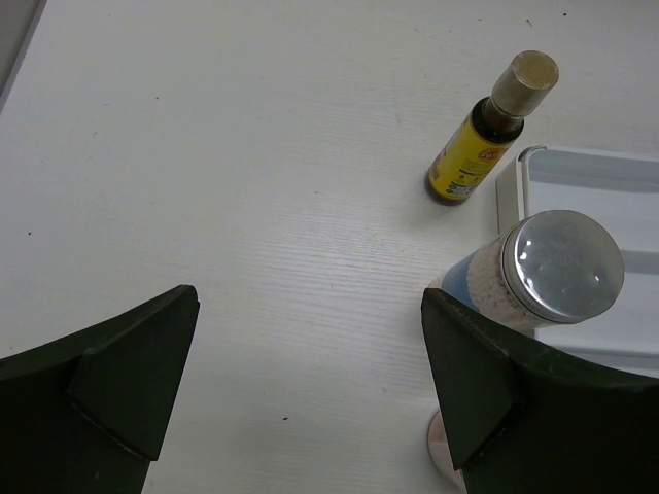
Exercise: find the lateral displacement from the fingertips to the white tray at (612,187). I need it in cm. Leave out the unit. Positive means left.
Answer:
-27.0
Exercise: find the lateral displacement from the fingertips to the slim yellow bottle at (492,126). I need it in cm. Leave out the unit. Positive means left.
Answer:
-11.5
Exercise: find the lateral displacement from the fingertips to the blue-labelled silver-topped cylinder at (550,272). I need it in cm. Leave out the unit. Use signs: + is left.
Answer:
-11.6
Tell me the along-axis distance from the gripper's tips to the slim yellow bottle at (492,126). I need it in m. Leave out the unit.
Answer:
0.147
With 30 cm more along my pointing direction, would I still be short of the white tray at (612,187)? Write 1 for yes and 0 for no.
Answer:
0
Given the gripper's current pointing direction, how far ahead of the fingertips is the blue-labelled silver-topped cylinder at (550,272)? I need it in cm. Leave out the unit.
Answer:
3.4
